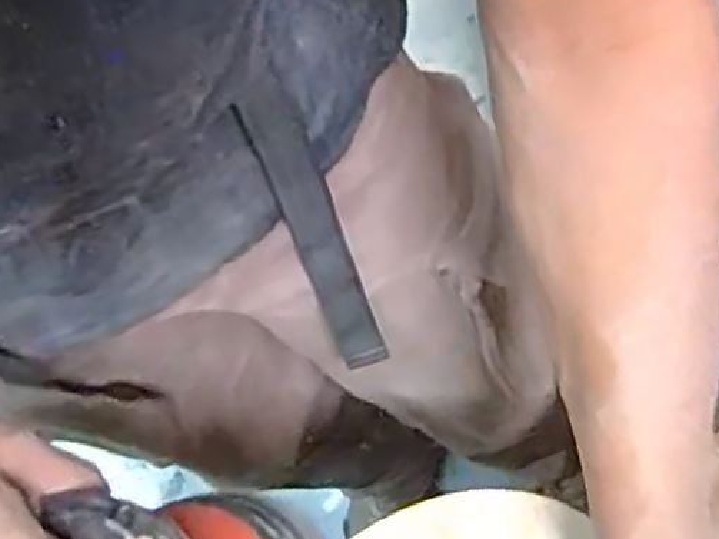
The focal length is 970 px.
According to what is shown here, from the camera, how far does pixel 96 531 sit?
0.346 meters

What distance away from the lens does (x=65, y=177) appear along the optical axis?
0.332 m

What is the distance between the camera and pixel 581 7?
27.8 cm

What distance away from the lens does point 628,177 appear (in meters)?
0.291

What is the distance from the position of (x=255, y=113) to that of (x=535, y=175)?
156 millimetres

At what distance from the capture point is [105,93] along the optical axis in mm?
302

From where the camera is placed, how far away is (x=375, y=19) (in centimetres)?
47.9

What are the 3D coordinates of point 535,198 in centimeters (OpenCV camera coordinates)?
(6.0, -2.4, 32.4)

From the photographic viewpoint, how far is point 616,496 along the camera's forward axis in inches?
13.74

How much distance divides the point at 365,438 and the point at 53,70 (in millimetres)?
699

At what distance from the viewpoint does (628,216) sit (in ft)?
0.970

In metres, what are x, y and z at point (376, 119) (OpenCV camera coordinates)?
(0.013, -0.078, 0.521)

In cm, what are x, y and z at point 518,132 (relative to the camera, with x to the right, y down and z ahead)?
(5.3, -4.5, 31.7)

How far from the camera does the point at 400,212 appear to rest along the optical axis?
54.5cm
